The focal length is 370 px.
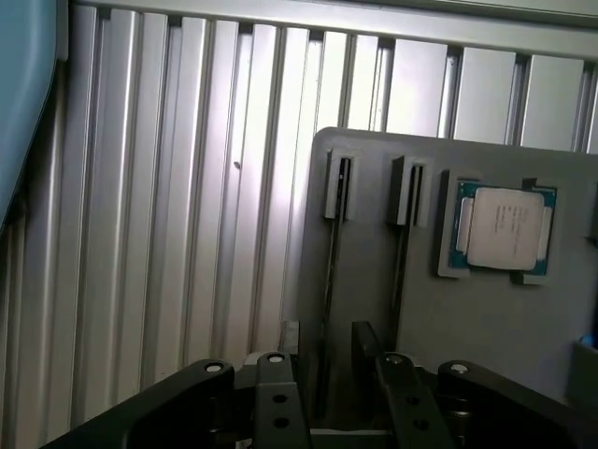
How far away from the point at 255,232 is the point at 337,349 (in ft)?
0.268

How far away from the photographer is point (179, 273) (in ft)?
0.706

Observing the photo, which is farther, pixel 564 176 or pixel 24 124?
pixel 564 176

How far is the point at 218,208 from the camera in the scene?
0.214 metres

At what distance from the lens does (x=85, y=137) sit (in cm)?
21.0

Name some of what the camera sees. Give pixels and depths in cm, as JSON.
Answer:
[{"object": "gray tray", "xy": [369, 272], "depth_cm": 20.7}, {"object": "ram", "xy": [330, 252], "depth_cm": 20.4}]

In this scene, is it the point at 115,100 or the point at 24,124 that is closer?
the point at 24,124

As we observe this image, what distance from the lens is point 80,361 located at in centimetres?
21.8

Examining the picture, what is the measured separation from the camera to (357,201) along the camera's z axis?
205 millimetres

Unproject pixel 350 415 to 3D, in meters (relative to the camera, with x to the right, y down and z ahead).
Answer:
(0.030, 0.108, 0.211)

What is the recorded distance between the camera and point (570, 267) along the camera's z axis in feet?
0.683

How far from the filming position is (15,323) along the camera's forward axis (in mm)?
217

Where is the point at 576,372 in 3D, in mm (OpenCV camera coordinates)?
(158, 82, 207)

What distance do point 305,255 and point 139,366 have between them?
119 mm

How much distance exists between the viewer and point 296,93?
0.692ft

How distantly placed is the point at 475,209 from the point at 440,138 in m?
0.044

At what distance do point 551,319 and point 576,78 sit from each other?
140mm
